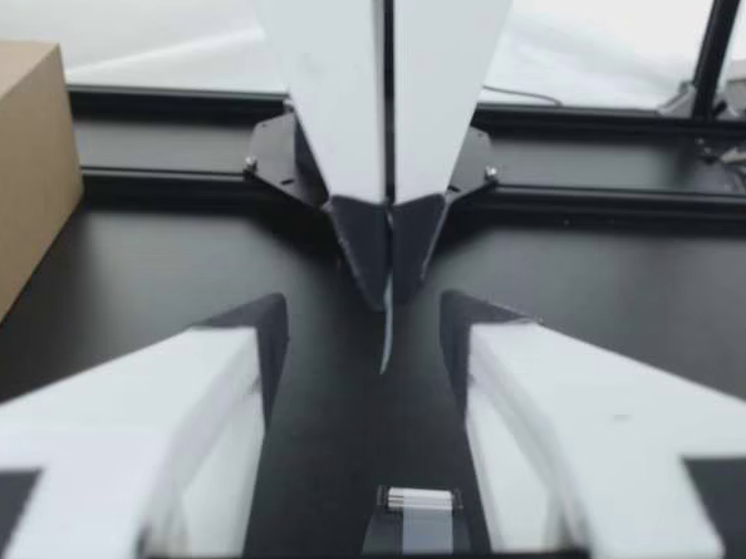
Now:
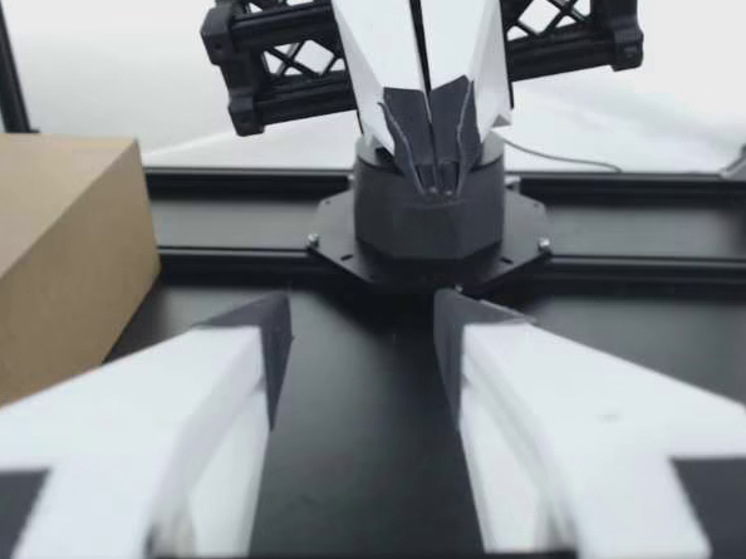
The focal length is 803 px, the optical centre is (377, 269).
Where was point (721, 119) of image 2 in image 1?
[660, 56]
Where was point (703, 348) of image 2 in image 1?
[646, 279]
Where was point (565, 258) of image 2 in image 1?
[511, 187]
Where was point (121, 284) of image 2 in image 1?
[43, 204]
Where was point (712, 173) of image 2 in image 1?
[650, 110]
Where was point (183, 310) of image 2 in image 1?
[112, 234]
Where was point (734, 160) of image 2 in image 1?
[672, 97]
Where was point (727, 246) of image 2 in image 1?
[664, 179]
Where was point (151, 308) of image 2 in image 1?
[74, 234]
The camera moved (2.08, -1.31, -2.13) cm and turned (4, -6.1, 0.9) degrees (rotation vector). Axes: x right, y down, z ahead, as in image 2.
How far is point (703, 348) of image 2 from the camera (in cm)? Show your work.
Same point in image 1: (646, 279)
Lens distortion: small
With the camera's turn undone = (646, 279) rotated by (-4, 6.1, -0.9) degrees = (747, 332)
Shift in x = 747 - 703 = 44 px
Pixels from centre = 747 - 377 = 370 px
Depth = (focal length * move right - pixels from centre * move ahead) / shift = (803 * 2.08 - 370 * (-2.13)) / 44 = (1670.24 - (-788.1)) / 44 = 2458.34 / 44 = 55.9 cm
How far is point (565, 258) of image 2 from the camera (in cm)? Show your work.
Same point in image 1: (511, 187)
Lens distortion: small
With the camera's turn undone = (511, 187) rotated by (-4, 6.1, -0.9) degrees = (599, 239)
Shift in x = 599 - 565 = 34 px
Pixels from centre = 599 - 377 = 222 px
Depth = (focal length * move right - pixels from centre * move ahead) / shift = (803 * 2.08 - 222 * (-2.13)) / 34 = (1670.24 - (-472.86)) / 34 = 2143.1 / 34 = 63.0 cm
